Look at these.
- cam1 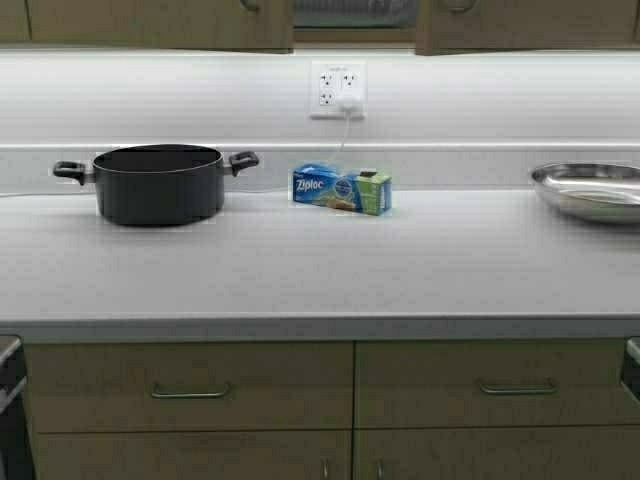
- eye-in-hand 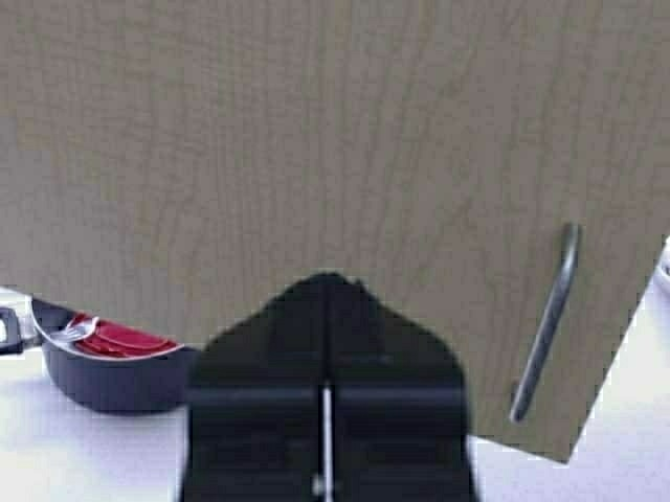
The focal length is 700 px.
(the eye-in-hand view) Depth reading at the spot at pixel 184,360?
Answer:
78.5 centimetres
